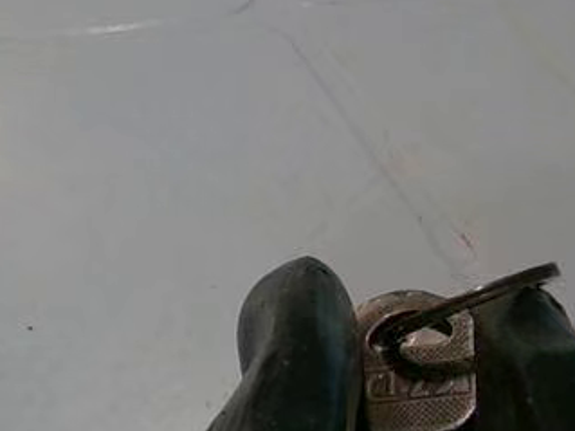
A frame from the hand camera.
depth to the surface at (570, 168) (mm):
135
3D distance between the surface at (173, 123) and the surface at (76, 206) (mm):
27
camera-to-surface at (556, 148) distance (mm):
139
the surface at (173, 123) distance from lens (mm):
146
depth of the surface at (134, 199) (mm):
131
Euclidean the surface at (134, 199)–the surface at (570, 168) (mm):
80
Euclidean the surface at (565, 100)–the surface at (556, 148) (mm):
17
